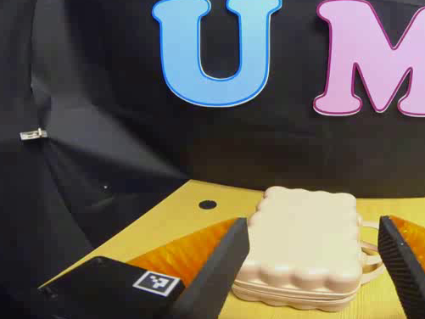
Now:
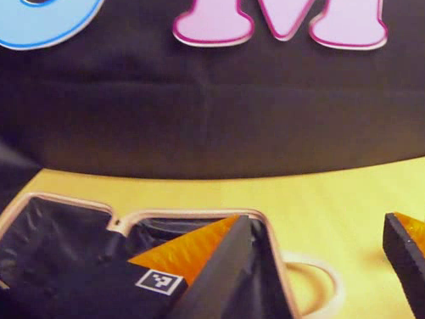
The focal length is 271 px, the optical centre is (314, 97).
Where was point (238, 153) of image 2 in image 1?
[346, 181]
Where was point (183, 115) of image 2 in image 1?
[313, 154]
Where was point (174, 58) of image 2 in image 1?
[312, 121]
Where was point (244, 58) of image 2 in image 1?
[355, 122]
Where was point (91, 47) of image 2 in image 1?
[254, 109]
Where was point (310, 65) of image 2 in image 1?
[397, 127]
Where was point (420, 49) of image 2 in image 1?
out of view
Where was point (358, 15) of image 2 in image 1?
out of view
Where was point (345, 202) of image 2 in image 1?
[414, 220]
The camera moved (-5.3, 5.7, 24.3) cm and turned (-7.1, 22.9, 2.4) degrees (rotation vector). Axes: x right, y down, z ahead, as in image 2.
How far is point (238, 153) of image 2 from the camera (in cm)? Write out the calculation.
Match in image 1: (346, 181)
Lens distortion: too large to triangulate
Estimated depth ≈ 50.1 cm
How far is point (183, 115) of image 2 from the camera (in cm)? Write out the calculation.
Match in image 1: (313, 154)
Lens distortion: too large to triangulate
Estimated depth ≈ 42.2 cm
